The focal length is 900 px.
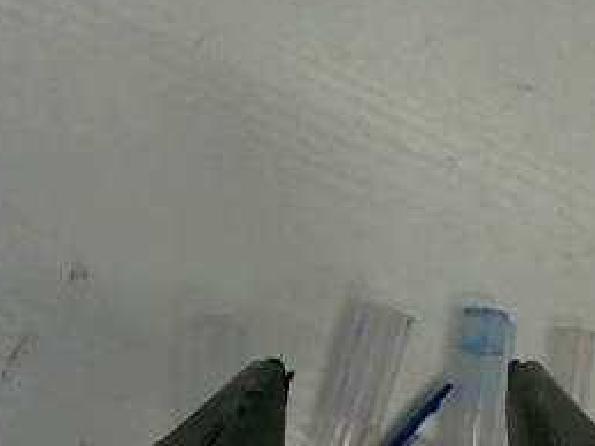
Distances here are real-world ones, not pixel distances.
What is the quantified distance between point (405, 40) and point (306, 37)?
2.5 centimetres

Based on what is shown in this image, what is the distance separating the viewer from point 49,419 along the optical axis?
0.219 meters

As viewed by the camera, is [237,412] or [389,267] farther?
[389,267]

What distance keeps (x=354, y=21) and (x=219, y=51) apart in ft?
0.110

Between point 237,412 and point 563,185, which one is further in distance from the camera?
point 563,185

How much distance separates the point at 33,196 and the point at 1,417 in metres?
0.051

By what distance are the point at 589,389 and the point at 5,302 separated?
147 mm

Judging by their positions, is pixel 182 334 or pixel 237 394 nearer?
pixel 237 394

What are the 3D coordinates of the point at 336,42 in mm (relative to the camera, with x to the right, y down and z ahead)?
(10, -44, 221)

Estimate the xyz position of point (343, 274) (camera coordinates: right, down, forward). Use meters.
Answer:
(0.012, 0.013, 0.225)

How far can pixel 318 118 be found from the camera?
22.1cm

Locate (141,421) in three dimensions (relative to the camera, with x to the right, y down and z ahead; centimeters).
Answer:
(-3.6, 4.7, 22.1)

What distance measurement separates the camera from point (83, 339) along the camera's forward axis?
0.218m

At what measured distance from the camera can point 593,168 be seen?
23.1 centimetres

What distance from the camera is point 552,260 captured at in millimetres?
231

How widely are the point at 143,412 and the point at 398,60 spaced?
0.105m

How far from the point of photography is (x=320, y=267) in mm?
224

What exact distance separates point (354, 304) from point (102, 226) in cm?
6.2

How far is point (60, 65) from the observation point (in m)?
0.214

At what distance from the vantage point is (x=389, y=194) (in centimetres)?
22.5

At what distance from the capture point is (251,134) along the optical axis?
0.721ft
